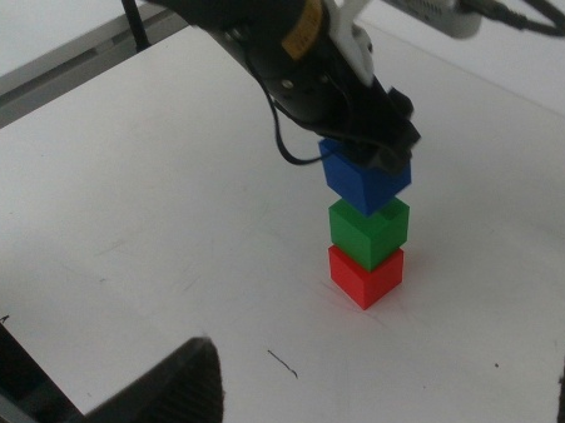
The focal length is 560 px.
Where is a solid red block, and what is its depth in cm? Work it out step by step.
Pixel: (366, 285)
Opposite edges: (331, 276), (401, 280)
Apparent size = sqrt((401 - 331)^2 + (280 - 276)^2) = 70 px
Actual size: about 6.8 cm
Depth = focal length * actual size / apparent size = 560 * 6.8 / 70 = 54.4 cm
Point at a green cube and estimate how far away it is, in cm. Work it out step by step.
Pixel: (368, 237)
Opposite edges: (331, 235), (406, 234)
Apparent size = sqrt((406 - 331)^2 + (235 - 234)^2) = 75 px
Actual size: about 6.7 cm
Depth = focal length * actual size / apparent size = 560 * 6.7 / 75 = 50.0 cm
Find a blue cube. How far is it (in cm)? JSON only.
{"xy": [366, 187], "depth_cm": 41.6}
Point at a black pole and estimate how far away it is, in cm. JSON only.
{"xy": [134, 30], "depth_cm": 86.5}
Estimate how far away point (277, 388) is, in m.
0.48
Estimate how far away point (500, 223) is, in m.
0.61
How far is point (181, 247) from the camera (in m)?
0.58
